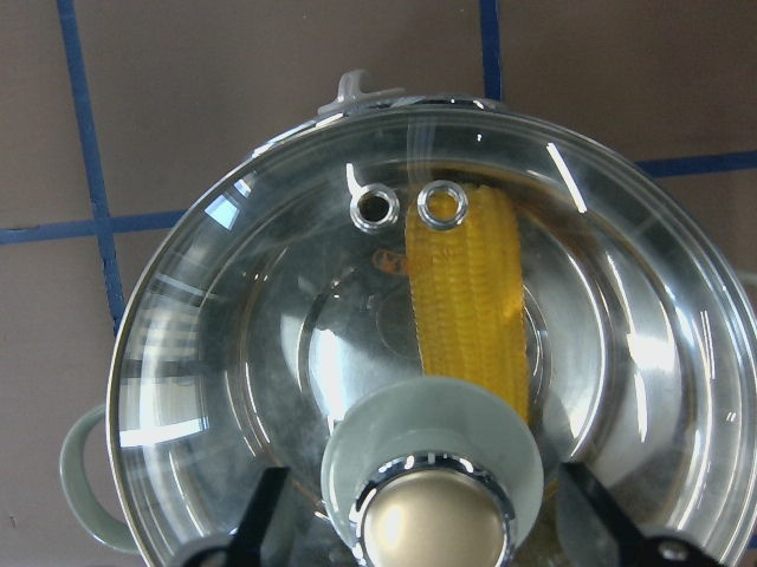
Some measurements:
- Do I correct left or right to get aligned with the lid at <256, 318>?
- Left
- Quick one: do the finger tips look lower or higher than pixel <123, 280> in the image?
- Lower
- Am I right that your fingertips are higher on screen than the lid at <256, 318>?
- No
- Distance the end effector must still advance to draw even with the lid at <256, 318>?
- 9.1 centimeters
